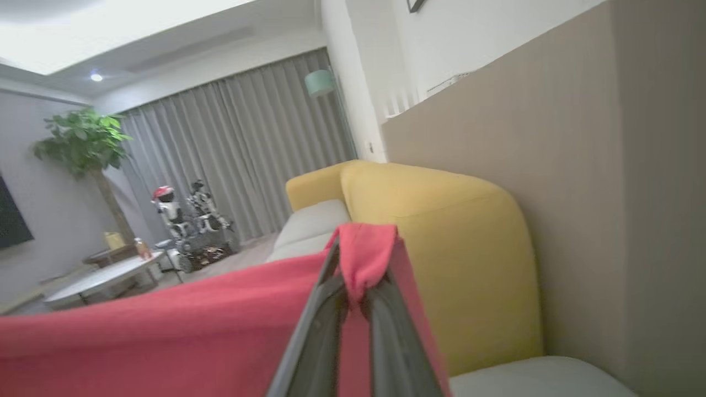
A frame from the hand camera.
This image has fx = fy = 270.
camera proximity the coffee table @ (105, 278) vs the spot at pixel (90, 232)	The coffee table @ (105, 278).
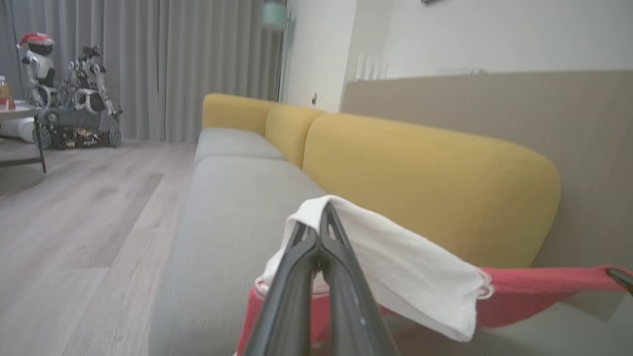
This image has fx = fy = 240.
camera proximity the wood floor @ (74, 223) vs the spot at pixel (158, 62)	The wood floor @ (74, 223).
